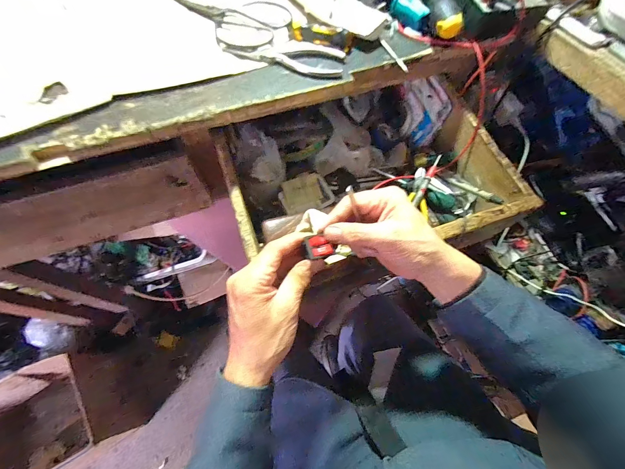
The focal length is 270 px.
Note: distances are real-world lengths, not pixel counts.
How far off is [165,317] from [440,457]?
0.913m

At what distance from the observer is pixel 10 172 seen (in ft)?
0.945

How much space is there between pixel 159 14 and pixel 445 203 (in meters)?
0.495

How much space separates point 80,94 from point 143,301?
731 mm

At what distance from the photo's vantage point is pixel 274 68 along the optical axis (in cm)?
34.3

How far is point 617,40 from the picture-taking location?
1.127 ft

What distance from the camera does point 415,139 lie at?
50.5cm

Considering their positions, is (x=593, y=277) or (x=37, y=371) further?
(x=37, y=371)

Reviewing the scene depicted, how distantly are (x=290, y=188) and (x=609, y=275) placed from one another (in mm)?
691

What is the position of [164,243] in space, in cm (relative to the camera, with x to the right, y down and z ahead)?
(-41.5, 2.5, 77.2)

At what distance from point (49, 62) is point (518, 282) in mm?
898

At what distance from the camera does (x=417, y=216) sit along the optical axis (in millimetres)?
279

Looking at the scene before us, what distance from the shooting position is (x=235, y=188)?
0.374m

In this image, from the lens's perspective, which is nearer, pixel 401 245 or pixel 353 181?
pixel 401 245

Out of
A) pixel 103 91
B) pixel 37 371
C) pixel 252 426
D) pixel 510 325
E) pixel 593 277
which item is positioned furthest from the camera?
pixel 37 371

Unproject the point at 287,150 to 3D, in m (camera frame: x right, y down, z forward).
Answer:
(-0.044, -0.146, 0.479)

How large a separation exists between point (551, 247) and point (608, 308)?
0.151 metres

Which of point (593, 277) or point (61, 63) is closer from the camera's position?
point (61, 63)

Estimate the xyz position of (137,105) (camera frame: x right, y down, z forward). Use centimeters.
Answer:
(-20.0, -14.7, 31.4)

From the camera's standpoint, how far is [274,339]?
0.245 metres

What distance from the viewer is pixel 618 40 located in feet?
1.126

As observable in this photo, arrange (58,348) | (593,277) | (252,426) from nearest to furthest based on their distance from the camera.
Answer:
(252,426), (593,277), (58,348)

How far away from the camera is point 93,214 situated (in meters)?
0.413
